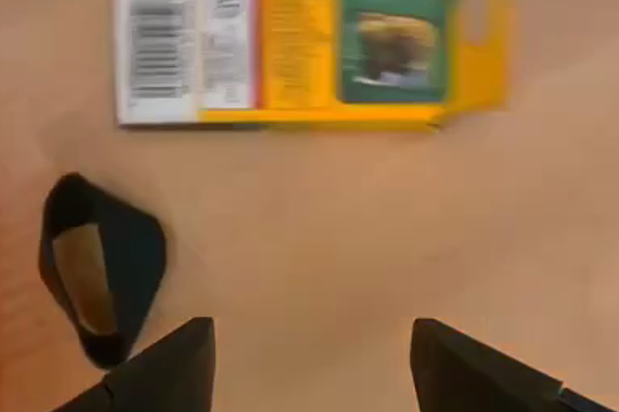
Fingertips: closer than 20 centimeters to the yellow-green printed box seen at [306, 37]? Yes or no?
yes
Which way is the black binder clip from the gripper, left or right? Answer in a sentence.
Relative to my fingers, the black binder clip is on my left.
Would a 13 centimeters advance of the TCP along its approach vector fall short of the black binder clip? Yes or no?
no
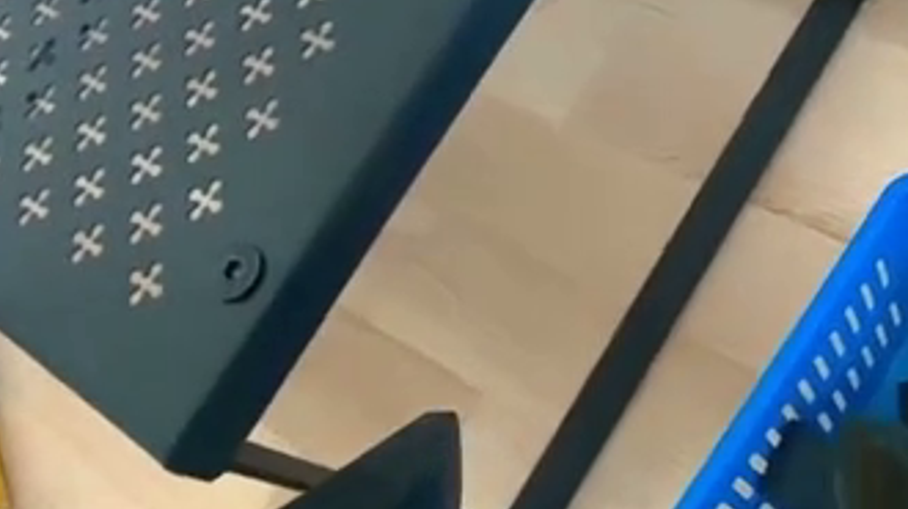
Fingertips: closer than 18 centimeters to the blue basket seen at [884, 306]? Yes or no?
yes
